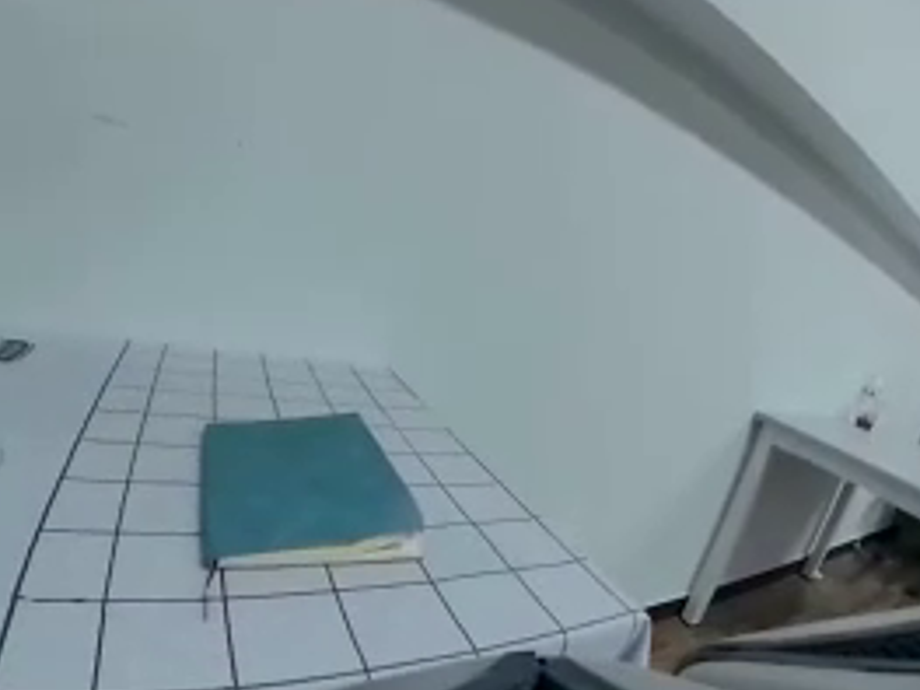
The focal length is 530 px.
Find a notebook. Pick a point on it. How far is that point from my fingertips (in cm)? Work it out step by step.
Where the fingertips would meet: at (570, 641), depth: about 11.0 cm
Notebook: at (295, 488), depth: about 37.6 cm
Forward = object depth - fingertip depth = 37.6 - 11.0 = 26.6 cm
Right of the fingertips: about -18.8 cm
Down from the fingertips: about 1.5 cm
Straight-line distance = sqrt(forward^2 + right^2 + down^2) = sqrt(26.6^2 + (-18.8)^2 + 1.5^2) = 32.6 cm
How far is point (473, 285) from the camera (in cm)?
87.1
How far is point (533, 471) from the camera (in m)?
1.093
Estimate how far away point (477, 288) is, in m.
0.878
